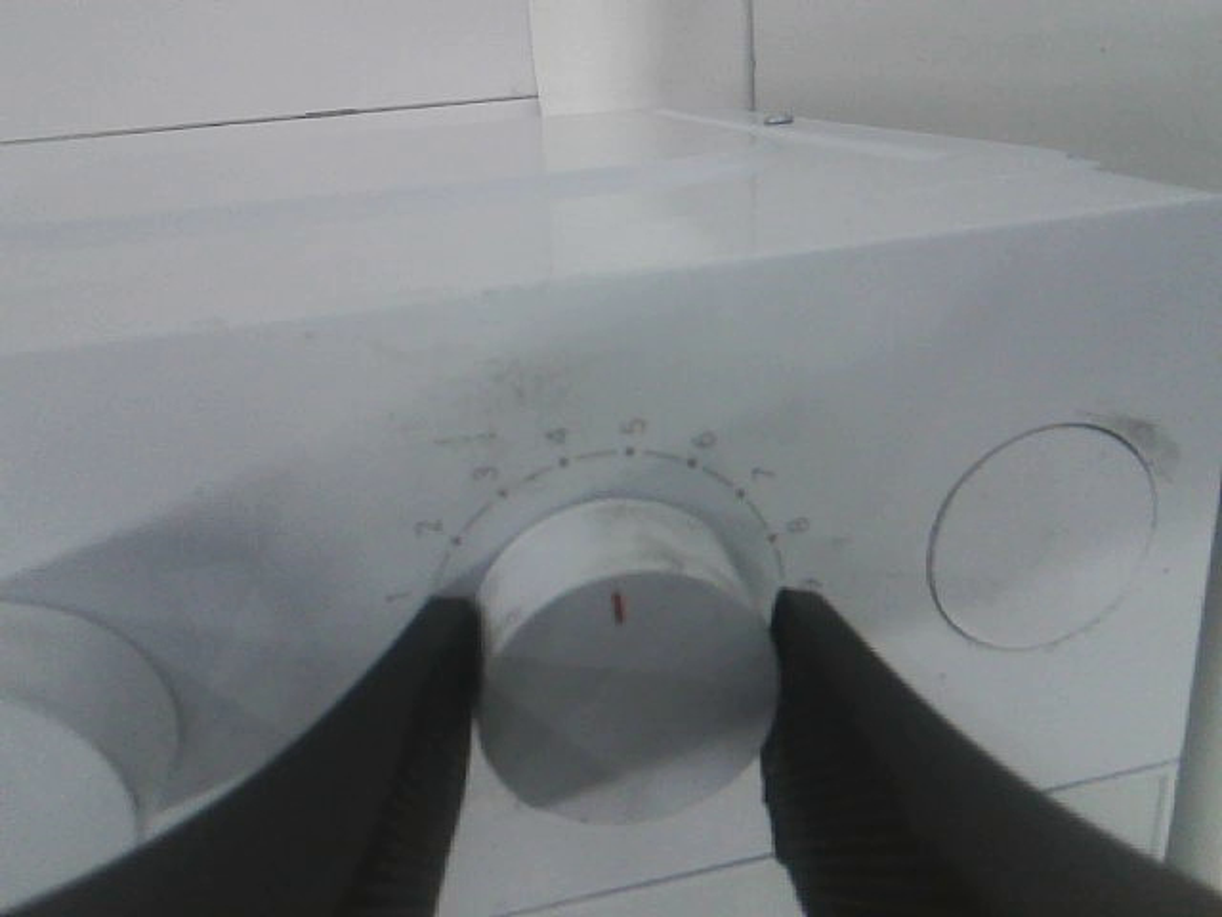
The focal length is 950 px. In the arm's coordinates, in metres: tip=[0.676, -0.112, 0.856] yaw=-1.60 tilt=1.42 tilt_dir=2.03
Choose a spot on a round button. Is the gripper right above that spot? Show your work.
Round button: pixel (1041, 537)
Spot straight below the gripper: (612, 670)
Offset right in the image ≈ -0.010 m (as if seen from straight overhead; perspective puts the point's pixel right of the landing spot)
Offset up in the image ≈ 0.000 m
Image right, in the arm's axes = (cos(yaw), sin(yaw)) = (cos(-1.60), sin(-1.60)) = (-0.029, -1.000)
Image up, in the arm's axes = (-sin(yaw), cos(yaw)) = (1.000, -0.029)
Move = offset right * image right + offset up * image up = -0.010 * (-0.029, -1.000) + 0.000 * (1.000, -0.029) = (0.000, 0.010) m
Target = tip + move = (0.676, -0.112) + (0.000, 0.010) = (0.676, -0.102) m
Distance to move = sqrt(0.000^2 + 0.010^2) = 0.010 m
Lined up (within 0.02 m)? 0.010 < 0.02, so yes
